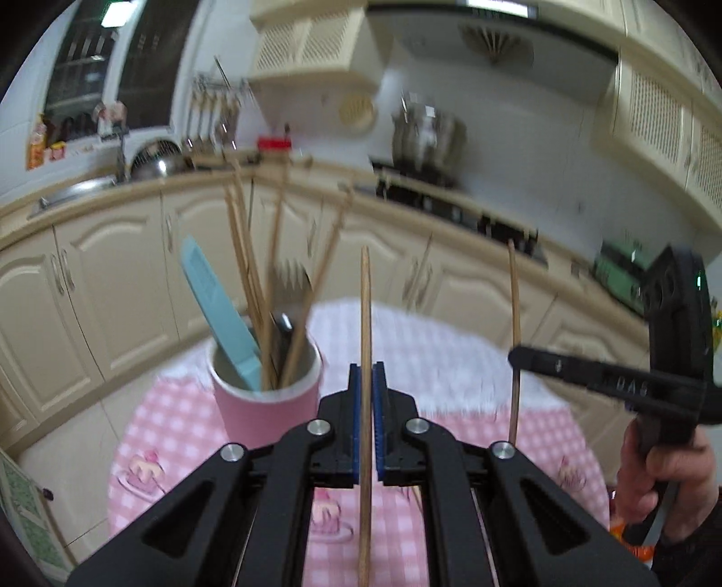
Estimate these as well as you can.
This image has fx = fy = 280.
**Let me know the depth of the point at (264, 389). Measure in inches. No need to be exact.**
about 8 inches

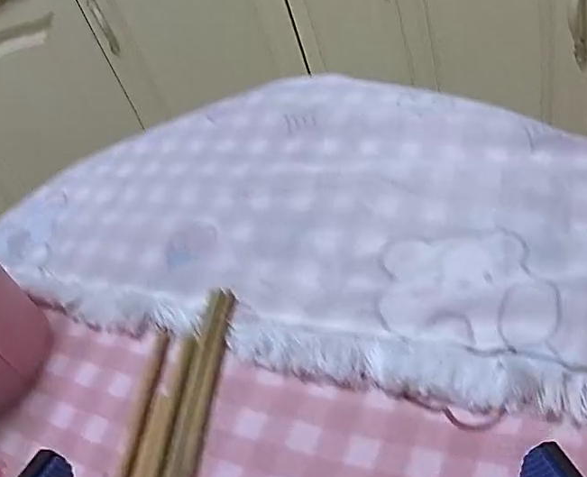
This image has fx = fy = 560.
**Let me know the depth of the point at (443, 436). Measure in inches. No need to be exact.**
about 7 inches

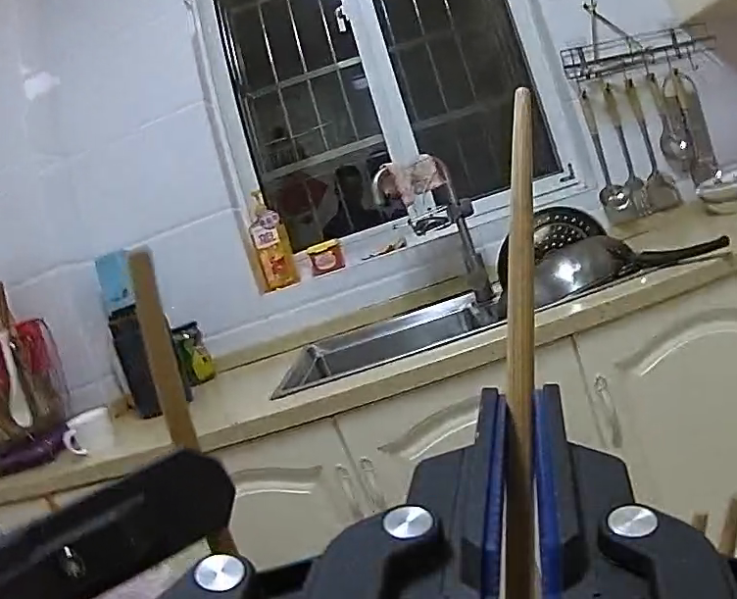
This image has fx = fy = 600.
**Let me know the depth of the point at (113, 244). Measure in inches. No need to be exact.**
about 61 inches

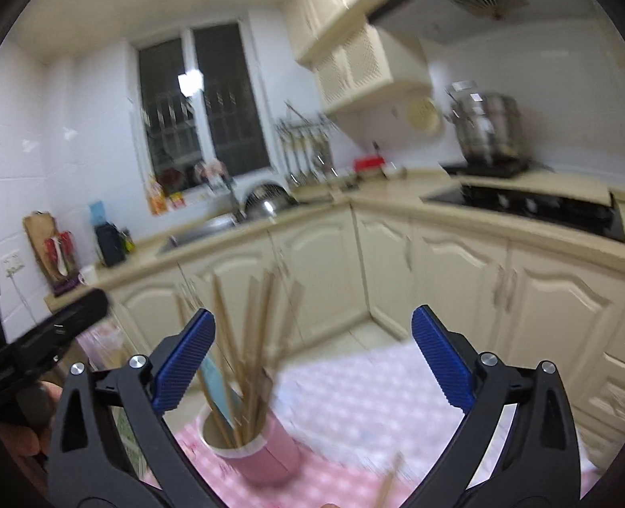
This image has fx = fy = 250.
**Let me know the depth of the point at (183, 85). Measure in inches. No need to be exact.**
about 48 inches

